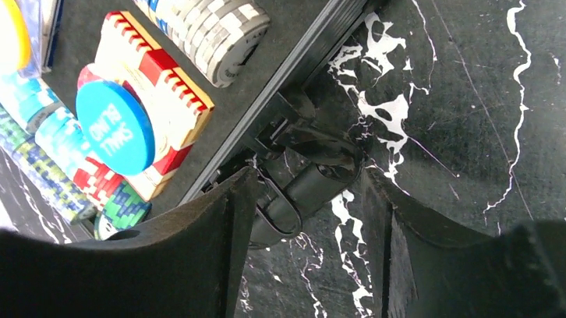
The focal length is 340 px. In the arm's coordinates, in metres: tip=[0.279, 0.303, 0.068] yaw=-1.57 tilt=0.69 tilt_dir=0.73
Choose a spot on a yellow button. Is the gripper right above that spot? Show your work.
Yellow button: at (11, 31)
Spot straight below the gripper: (333, 152)
Error right in the image ≈ -0.164 m
Error up in the image ≈ 0.057 m
Image right, in the arm's axes = (cos(yaw), sin(yaw)) = (cos(-1.57), sin(-1.57)) = (0.001, -1.000)
Image up, in the arm's axes = (-sin(yaw), cos(yaw)) = (1.000, 0.001)
Move = error right × image right + error up × image up = -0.164 × (0.001, -1.000) + 0.057 × (1.000, 0.001) = (0.057, 0.164) m
Target = tip + move = (0.279, 0.303) + (0.057, 0.164) = (0.336, 0.467) m
Length of the move = √(0.057² + 0.164²) = 0.174 m
Lined up (within 0.02 m)? 0.174 ≥ 0.02, so no
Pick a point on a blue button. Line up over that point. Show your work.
Blue button: at (114, 119)
Spot straight below the gripper: (333, 152)
Error right in the image ≈ -0.092 m
Error up in the image ≈ 0.019 m
Image right, in the arm's axes = (cos(yaw), sin(yaw)) = (cos(-1.57), sin(-1.57)) = (0.001, -1.000)
Image up, in the arm's axes = (-sin(yaw), cos(yaw)) = (1.000, 0.001)
Move = error right × image right + error up × image up = -0.092 × (0.001, -1.000) + 0.019 × (1.000, 0.001) = (0.019, 0.092) m
Target = tip + move = (0.279, 0.303) + (0.019, 0.092) = (0.298, 0.395) m
Length of the move = √(0.019² + 0.092²) = 0.094 m
Lined up to begin with (within 0.02 m)? 0.094 ≥ 0.02, so no
